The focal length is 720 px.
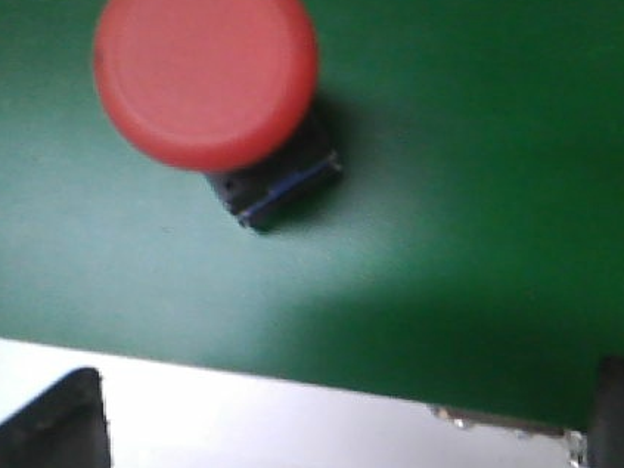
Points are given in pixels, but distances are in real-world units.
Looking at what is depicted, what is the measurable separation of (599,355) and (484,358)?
3.0cm

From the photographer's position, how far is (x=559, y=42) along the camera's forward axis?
19.7 cm

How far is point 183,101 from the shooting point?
0.117 meters

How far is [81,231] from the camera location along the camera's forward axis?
19.8 cm

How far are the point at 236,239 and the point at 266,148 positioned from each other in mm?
79

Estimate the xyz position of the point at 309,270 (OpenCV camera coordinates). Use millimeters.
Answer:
(-1, 10, 194)

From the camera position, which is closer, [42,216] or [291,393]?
[42,216]

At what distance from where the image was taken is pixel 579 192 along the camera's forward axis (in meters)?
0.192

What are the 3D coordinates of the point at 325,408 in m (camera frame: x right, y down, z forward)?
(0.005, 0.061, 0.258)

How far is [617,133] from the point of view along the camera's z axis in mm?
193

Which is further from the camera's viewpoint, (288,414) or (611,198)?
(288,414)

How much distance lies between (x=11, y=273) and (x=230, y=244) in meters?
0.058

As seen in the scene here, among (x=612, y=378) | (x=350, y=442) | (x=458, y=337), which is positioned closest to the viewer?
(x=612, y=378)

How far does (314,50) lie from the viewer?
12.0 cm

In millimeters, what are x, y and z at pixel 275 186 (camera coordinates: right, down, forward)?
(-9, -11, 174)

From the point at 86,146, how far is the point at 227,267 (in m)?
0.051

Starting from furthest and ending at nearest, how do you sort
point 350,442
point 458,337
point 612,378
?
point 350,442 > point 458,337 > point 612,378

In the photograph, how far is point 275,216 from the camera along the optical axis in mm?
195

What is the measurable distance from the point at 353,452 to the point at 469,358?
0.084 m

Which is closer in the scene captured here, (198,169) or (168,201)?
(198,169)

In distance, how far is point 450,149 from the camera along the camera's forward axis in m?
0.195

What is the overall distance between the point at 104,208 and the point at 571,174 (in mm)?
126

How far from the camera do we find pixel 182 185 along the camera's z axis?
198 millimetres
